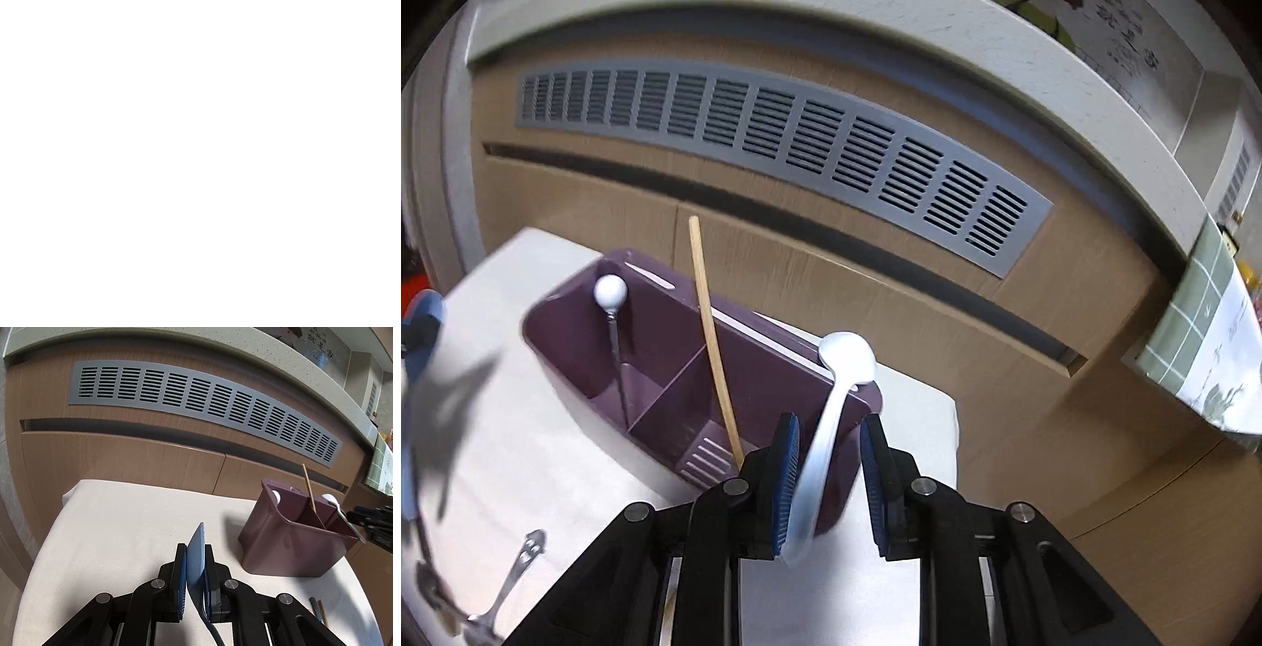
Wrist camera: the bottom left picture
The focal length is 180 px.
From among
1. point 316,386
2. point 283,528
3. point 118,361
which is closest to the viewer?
point 283,528

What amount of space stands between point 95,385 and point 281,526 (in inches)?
13.02

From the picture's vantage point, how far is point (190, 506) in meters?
0.309

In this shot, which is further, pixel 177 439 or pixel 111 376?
pixel 177 439

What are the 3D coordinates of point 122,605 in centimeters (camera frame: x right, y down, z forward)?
(-3.2, 5.0, 5.9)

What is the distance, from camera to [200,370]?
24.1cm

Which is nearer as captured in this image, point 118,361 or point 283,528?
point 283,528

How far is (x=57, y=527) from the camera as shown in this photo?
0.604ft

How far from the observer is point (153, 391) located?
25.0 cm

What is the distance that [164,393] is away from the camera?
0.254 metres

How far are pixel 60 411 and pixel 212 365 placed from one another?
0.904 feet

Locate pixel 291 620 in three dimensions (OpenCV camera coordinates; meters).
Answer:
(0.035, 0.047, 0.044)

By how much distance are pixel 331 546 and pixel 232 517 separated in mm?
180

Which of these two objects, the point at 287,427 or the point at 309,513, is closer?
the point at 309,513

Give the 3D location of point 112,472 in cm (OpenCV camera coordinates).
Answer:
(-15.9, -2.9, 31.1)

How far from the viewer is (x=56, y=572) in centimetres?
13.4

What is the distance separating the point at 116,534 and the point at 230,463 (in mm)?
232

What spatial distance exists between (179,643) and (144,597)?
0.115 meters

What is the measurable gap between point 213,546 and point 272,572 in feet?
0.302

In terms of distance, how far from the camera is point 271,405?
0.278 meters

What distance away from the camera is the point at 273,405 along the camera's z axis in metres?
0.278

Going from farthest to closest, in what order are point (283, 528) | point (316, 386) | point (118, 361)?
point (316, 386) → point (118, 361) → point (283, 528)

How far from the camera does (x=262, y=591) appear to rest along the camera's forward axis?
19.3 centimetres
